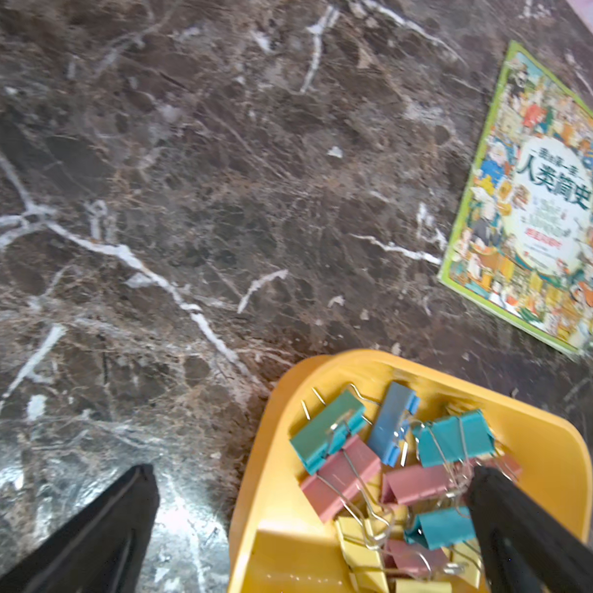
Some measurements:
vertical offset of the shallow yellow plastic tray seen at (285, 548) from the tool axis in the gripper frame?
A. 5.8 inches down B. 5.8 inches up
A
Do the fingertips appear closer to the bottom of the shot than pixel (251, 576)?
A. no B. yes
A
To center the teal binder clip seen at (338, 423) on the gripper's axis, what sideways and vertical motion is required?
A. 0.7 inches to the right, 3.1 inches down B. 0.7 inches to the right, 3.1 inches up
A
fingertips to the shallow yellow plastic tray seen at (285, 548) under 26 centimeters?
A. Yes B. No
A
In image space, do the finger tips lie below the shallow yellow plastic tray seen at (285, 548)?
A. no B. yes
A
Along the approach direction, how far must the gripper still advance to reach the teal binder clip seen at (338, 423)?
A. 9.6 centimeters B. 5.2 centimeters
A
